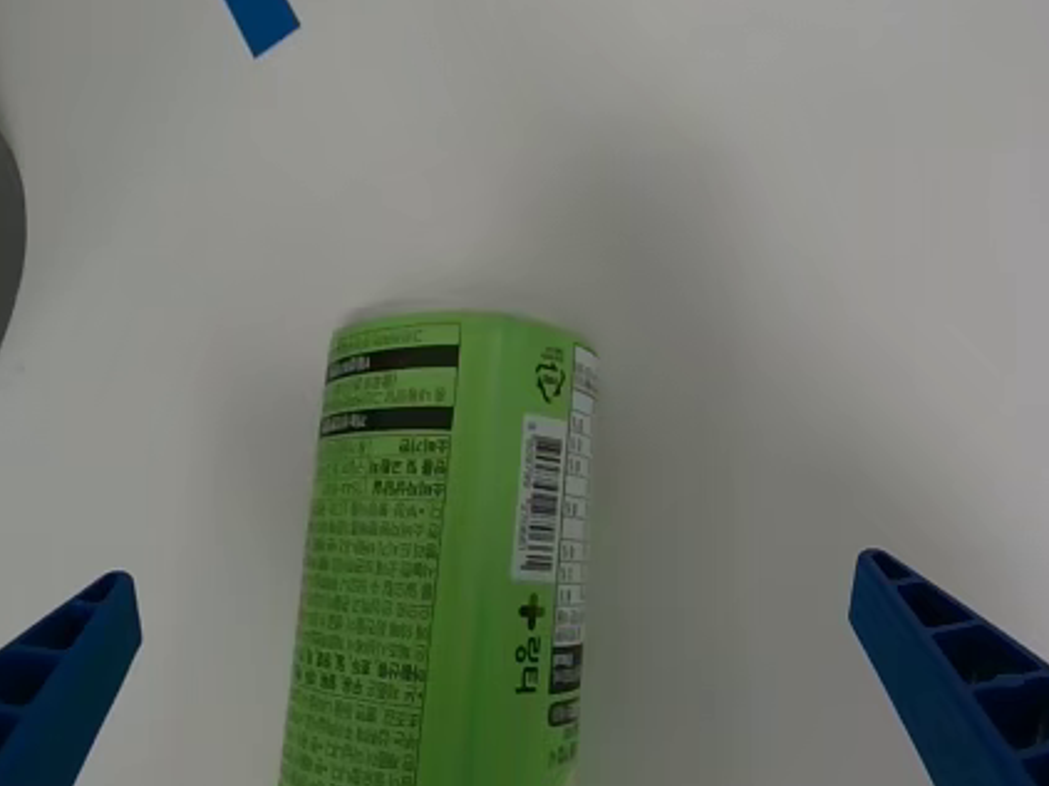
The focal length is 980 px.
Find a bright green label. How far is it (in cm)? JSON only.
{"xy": [440, 705], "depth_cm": 18.6}
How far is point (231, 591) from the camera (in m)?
0.272
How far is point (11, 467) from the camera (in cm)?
30.5
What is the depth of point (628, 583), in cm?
24.1
